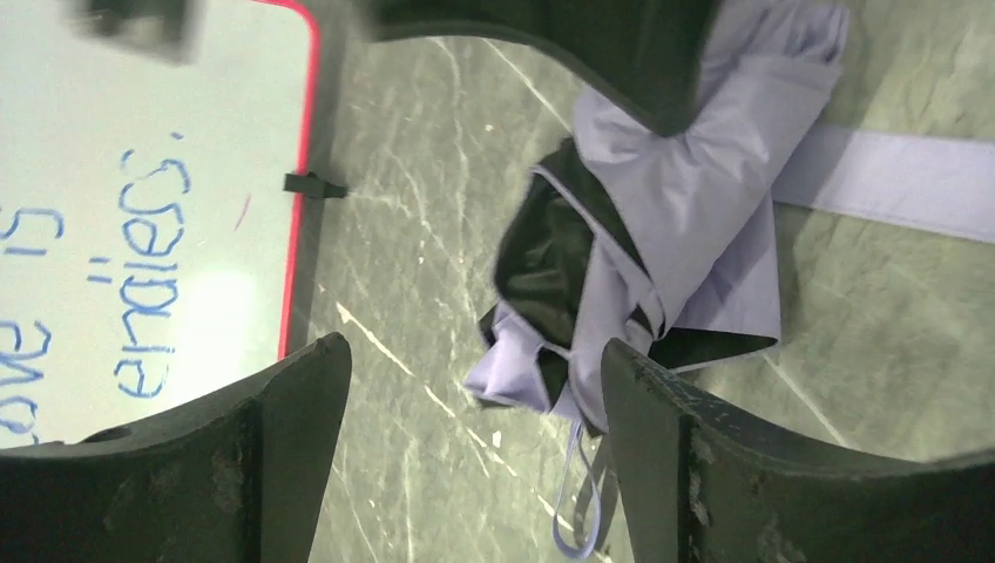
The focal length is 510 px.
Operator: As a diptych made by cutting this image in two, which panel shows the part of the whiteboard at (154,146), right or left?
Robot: left
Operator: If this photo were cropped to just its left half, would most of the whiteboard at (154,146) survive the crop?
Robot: yes
